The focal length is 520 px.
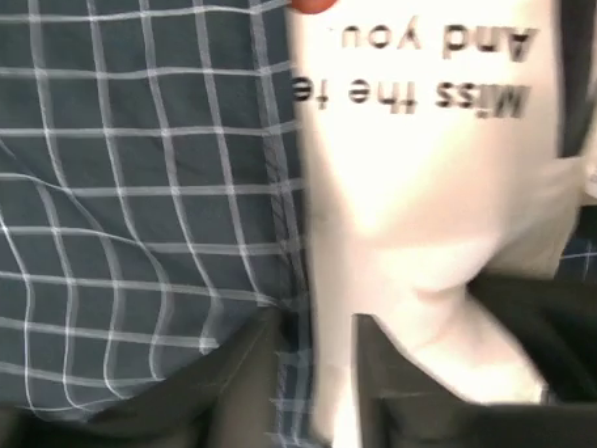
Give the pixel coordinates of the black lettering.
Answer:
(444,96)

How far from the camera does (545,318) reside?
153 millimetres

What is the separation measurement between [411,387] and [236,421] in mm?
31

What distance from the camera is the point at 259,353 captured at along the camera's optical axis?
0.113 meters

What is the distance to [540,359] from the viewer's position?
0.161 m

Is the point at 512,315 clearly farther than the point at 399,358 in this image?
Yes

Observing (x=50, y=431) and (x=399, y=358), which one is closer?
(x=50, y=431)

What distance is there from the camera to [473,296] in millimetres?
177

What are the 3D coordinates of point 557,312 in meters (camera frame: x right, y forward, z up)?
(0.079, 0.149, -0.027)

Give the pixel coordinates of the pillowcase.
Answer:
(85, 181)

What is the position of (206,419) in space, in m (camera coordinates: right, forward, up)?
(-0.013, 0.071, -0.028)

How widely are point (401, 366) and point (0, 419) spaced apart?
0.075 m

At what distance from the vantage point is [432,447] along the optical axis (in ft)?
0.134

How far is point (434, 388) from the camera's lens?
85 mm

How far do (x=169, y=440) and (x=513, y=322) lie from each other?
140 millimetres

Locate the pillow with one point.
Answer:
[427, 194]

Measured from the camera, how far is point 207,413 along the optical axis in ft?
0.243

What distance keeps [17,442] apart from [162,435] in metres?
0.024

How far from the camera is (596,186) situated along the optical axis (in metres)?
0.170

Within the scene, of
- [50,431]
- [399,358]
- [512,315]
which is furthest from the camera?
[512,315]
